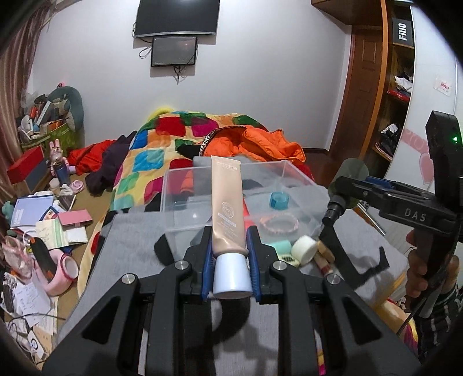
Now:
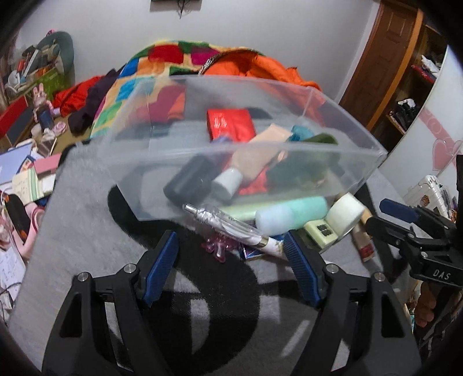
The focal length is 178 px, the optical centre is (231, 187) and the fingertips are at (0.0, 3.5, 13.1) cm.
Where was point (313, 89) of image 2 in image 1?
[286, 161]
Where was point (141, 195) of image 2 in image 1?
[176, 247]
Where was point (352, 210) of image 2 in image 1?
[306, 245]
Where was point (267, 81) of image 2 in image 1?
[252, 162]
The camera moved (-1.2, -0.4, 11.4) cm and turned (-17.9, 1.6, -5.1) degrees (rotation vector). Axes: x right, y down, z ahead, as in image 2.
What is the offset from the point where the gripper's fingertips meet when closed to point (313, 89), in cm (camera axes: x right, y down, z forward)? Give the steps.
Same point in image 1: (286, 161)
Lens distortion: too large to triangulate
Estimated depth ≈ 23.1 cm
Right of the camera ≈ 13.0 cm
Down from the camera ≈ -15.6 cm
Offset = (right, down, depth) - fingertips = (13.0, -15.6, 23.1) - (0.0, 3.5, 13.1) = (13.0, -19.1, 10.0) cm
Is that point where the fingertips would close? no
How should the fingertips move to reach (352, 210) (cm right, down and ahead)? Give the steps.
Same point in image 1: (306, 245)
Lens distortion: too large to triangulate
Estimated depth ≈ 12.8 cm
Right of the camera ≈ 10.5 cm
Down from the camera ≈ 2.1 cm
Offset = (right, down, depth) - fingertips = (10.5, 2.1, 12.8) - (0.0, 3.5, 13.1) = (10.5, -1.4, -0.3) cm
Is that point where the fingertips would close? no
